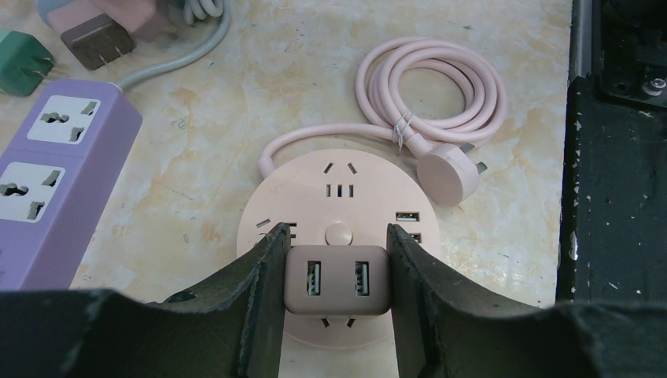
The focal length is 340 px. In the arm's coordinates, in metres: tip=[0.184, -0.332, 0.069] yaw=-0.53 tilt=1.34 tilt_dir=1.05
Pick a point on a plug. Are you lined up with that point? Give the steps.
Plug: at (26, 58)
Spot straight below the gripper: (340, 251)
Offset right in the picture ≈ -0.227 m
Offset up in the picture ≈ 0.143 m
Picture right, in the arm's axes = (cos(yaw), sin(yaw)) = (cos(-0.53), sin(-0.53)) = (0.863, -0.506)
Picture up, in the arm's axes = (-sin(yaw), cos(yaw)) = (0.506, 0.863)
Move = offset right · picture right + offset up · picture up = -0.227 · (0.863, -0.506) + 0.143 · (0.506, 0.863) = (-0.124, 0.238) m
New position = tip + move = (0.184, -0.332) + (-0.124, 0.238) = (0.060, -0.094) m
Length of the move = √((-0.124)² + 0.238²) = 0.268 m
Lined up (within 0.02 m)? 0.268 ≥ 0.02, so no
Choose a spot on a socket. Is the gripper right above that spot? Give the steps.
Socket: at (61, 172)
Spot straight below the gripper: (340, 251)
Offset right in the picture ≈ -0.159 m
Offset up in the picture ≈ 0.044 m
Picture right, in the arm's axes = (cos(yaw), sin(yaw)) = (cos(-0.53), sin(-0.53)) = (0.863, -0.506)
Picture up, in the arm's axes = (-sin(yaw), cos(yaw)) = (0.506, 0.863)
Move = offset right · picture right + offset up · picture up = -0.159 · (0.863, -0.506) + 0.044 · (0.506, 0.863) = (-0.115, 0.118) m
New position = tip + move = (0.184, -0.332) + (-0.115, 0.118) = (0.069, -0.214) m
Length of the move = √((-0.115)² + 0.118²) = 0.165 m
Lined up (within 0.02 m)? 0.165 ≥ 0.02, so no
